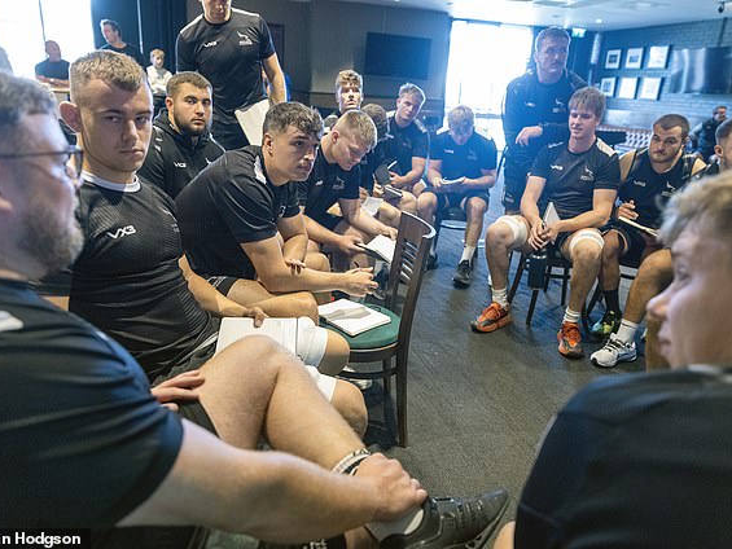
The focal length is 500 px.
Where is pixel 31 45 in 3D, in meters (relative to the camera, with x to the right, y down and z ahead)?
(-5.34, -3.65, 8.15)

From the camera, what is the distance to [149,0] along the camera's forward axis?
8.46 meters

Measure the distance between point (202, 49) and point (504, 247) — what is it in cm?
210

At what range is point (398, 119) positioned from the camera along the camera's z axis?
159 inches

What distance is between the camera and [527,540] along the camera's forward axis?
2.07ft

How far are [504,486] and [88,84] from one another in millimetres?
1767

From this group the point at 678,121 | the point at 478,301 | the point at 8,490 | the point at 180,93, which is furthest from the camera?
the point at 478,301

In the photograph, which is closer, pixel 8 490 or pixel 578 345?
pixel 8 490

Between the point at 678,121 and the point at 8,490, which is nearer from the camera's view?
the point at 8,490

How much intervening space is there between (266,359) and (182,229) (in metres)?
0.93

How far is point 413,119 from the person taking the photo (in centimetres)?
408

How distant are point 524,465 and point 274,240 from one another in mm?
1227

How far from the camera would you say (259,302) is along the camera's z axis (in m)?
1.84

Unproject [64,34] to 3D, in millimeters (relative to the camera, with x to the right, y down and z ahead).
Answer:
(-4915, -3916, 8299)

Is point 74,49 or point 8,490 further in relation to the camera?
point 74,49

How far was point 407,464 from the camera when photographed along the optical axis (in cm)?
180

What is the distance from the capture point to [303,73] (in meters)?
9.72

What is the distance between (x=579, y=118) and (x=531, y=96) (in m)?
0.68

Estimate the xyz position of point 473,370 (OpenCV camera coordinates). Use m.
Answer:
(0.53, 0.48, 2.47)

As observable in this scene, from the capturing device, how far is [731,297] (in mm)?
578

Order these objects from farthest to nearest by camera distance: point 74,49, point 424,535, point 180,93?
1. point 74,49
2. point 180,93
3. point 424,535

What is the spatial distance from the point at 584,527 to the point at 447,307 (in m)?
2.66

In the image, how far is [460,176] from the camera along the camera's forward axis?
13.4 feet
